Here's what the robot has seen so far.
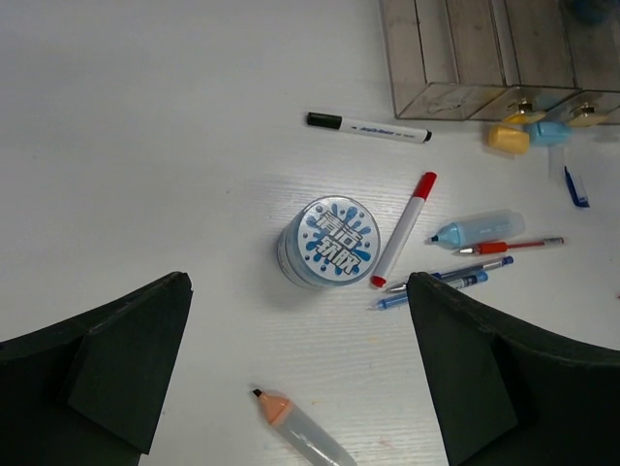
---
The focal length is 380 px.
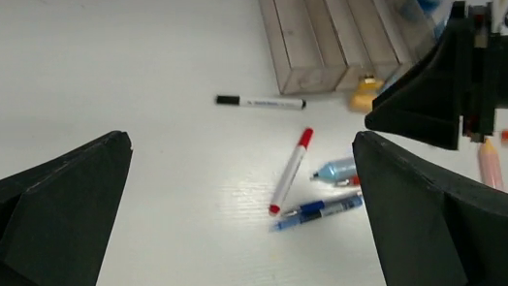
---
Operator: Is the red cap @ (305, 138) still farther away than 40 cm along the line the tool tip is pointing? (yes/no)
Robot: no
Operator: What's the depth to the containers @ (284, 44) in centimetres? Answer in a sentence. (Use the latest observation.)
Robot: Looking through the camera, the containers @ (284, 44) are about 50.9 cm away.
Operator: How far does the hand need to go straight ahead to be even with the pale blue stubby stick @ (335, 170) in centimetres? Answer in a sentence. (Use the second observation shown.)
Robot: Ignoring sideways offset, the pale blue stubby stick @ (335, 170) is ahead of the fingertips along the tool axis by 14.5 cm.
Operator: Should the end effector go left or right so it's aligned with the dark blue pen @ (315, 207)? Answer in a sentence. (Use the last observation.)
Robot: To line up with the dark blue pen @ (315, 207), the gripper must shift right.
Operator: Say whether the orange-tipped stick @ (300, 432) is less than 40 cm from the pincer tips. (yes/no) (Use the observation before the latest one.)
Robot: yes
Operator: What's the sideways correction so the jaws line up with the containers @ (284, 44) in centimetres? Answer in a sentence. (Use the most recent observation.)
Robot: The left/right gap between the gripper fingers and the containers @ (284, 44) measures 4.5 cm to the right.
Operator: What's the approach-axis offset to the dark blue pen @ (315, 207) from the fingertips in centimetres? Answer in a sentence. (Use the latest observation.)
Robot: Along the tool axis, the dark blue pen @ (315, 207) sits beyond the tool tip by 9.8 cm.
